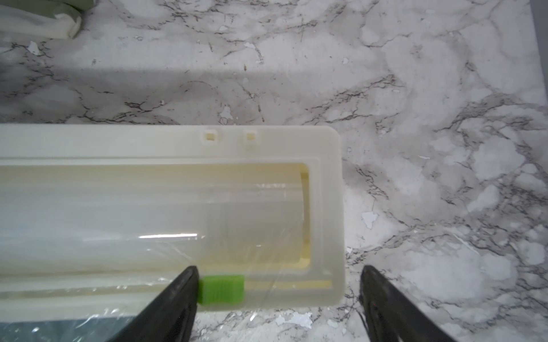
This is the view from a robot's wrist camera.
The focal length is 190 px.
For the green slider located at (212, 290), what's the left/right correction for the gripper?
3.2 centimeters left.

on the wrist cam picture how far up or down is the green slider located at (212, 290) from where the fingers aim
0.6 centimeters down.

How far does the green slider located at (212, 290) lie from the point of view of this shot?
About 9.7 centimeters.

